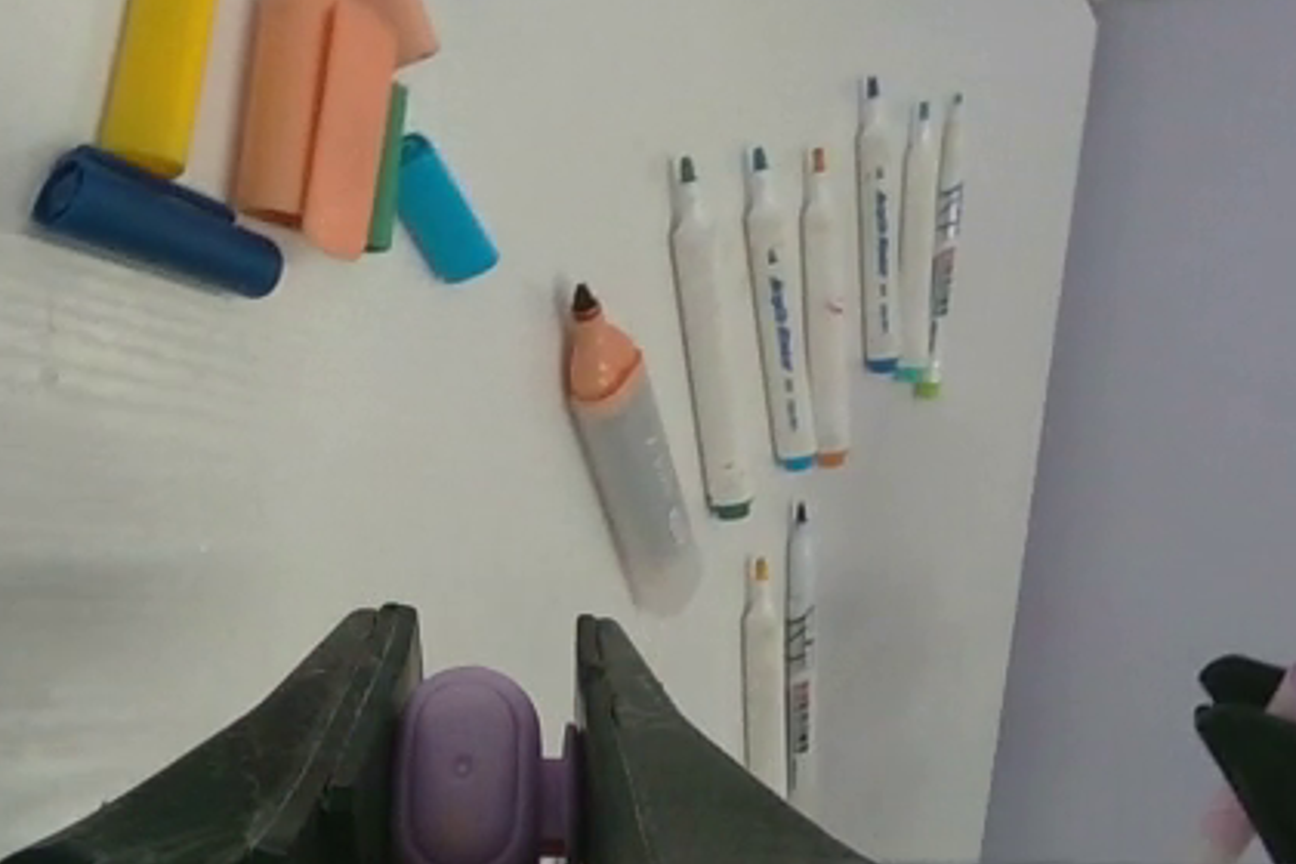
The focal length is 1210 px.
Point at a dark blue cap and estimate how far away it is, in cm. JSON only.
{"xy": [152, 223], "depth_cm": 17.7}
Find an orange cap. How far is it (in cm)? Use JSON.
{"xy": [313, 109], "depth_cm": 19.5}
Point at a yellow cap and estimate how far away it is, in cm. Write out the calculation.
Location: (162, 63)
Edge pixels: (116, 57), (204, 74)
Span in pixels = √((204 - 116)² + (74 - 57)²) = 90 px
True span ≈ 1.3 cm
Distance from the camera = focal length × true span / span in pixels = 1210 × 1.3 / 90 = 17.5 cm
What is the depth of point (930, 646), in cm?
60.2
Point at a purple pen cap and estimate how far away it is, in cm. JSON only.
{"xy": [476, 788], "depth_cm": 11.4}
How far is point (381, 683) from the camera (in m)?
0.117
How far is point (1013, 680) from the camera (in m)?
0.814
